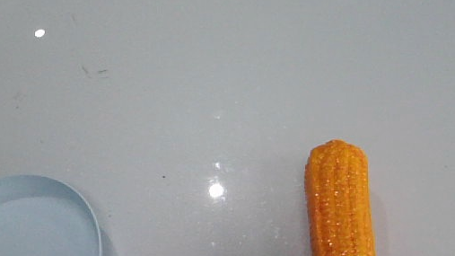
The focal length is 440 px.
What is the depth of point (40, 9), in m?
0.534
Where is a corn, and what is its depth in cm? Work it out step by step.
Position in the image: (337, 165)
Edges: (310, 241), (372, 235)
Size in pixels = √((372 − 310)² + (241 − 235)²) = 62 px
Actual size ≈ 4.0 cm
Distance from the camera = focal length × actual size ÷ size in pixels = 440 × 4.0 ÷ 62 = 28.4 cm
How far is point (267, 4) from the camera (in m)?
0.476
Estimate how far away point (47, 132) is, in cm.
42.9
